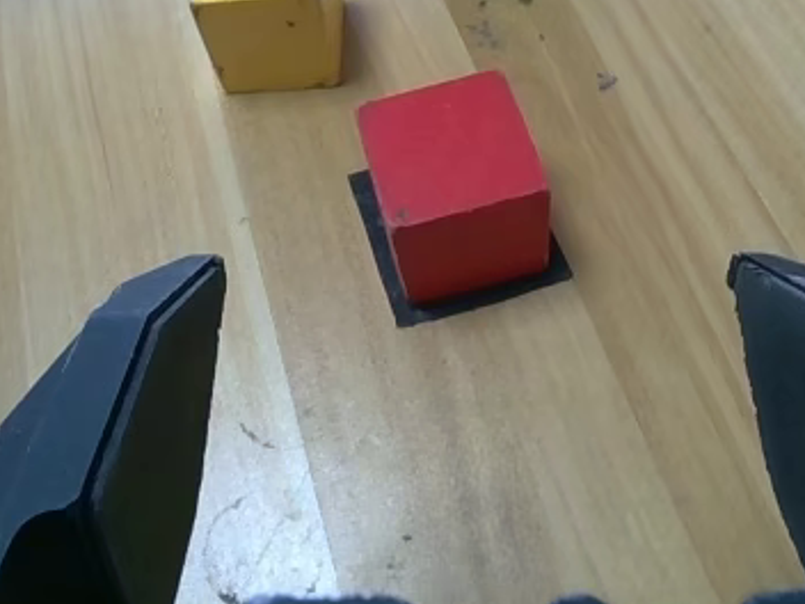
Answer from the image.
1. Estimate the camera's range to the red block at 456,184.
The red block at 456,184 lies at roughly 22.2 centimeters from the camera.
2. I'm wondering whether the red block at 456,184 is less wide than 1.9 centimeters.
no
